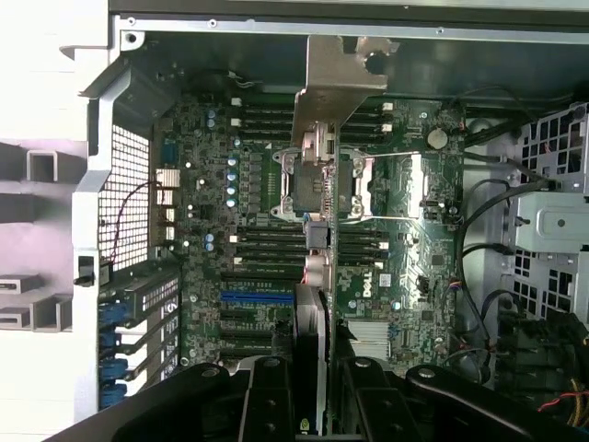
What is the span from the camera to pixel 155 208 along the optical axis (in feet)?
1.139

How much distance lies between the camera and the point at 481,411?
0.274 ft

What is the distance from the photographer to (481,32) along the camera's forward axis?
0.216 meters

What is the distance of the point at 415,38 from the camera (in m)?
0.218

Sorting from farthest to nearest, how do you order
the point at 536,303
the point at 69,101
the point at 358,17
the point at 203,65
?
the point at 69,101 → the point at 536,303 → the point at 203,65 → the point at 358,17

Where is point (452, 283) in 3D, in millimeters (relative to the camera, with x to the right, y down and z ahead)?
(161, 59, 367)

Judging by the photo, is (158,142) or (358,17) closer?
(358,17)

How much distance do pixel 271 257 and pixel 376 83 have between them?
0.910 ft

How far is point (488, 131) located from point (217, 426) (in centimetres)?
38.8

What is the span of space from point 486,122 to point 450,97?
0.057 metres

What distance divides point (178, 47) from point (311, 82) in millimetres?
184

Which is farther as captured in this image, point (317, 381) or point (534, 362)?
point (534, 362)

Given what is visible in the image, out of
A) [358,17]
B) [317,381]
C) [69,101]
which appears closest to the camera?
[317,381]

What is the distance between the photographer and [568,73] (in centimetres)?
27.5

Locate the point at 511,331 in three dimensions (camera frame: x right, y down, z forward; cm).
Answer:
(19.0, 9.3, 31.4)

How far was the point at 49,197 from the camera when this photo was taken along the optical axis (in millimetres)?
388

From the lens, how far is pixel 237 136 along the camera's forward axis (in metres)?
0.368

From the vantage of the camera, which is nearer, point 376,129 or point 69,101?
point 376,129

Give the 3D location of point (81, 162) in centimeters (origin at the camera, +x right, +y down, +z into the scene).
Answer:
(-22.6, -6.7, 38.3)

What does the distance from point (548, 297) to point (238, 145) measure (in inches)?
12.75

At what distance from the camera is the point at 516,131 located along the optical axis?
37.5 centimetres

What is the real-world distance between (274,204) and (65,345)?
0.286 m

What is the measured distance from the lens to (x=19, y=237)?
0.391 meters
